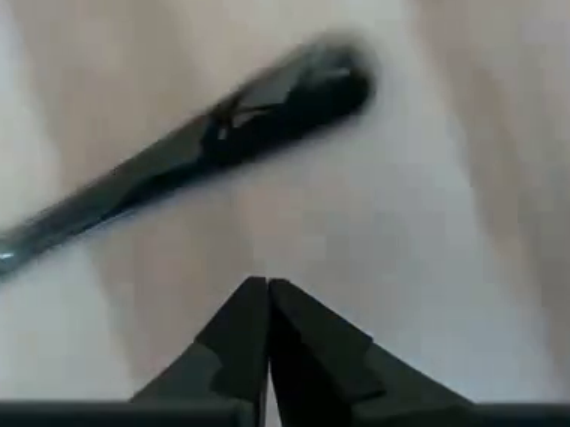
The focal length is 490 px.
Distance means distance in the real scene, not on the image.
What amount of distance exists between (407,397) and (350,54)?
0.286 feet

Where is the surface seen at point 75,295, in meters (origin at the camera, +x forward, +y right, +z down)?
(0.137, -0.062, 0.024)

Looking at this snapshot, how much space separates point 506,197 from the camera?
0.404 feet

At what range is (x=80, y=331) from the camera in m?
0.139

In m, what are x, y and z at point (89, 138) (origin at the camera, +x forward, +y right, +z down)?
(0.131, -0.055, -0.021)

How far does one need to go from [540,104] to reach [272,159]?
63 mm

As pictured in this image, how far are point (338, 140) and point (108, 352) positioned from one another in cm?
8.9

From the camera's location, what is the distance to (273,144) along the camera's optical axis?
12.7 cm

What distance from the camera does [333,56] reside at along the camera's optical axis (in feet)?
0.402

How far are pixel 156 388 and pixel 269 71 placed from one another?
89 mm

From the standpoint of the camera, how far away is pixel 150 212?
5.20 inches

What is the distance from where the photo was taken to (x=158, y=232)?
0.132 m

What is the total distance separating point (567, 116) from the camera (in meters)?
0.120

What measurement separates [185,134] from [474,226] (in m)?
0.076

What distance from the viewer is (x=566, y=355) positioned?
4.98 inches

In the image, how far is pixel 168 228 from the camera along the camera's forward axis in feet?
0.433

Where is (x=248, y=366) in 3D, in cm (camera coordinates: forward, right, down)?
(6.5, -0.5, 2.0)

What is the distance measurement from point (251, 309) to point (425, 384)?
3.2 cm
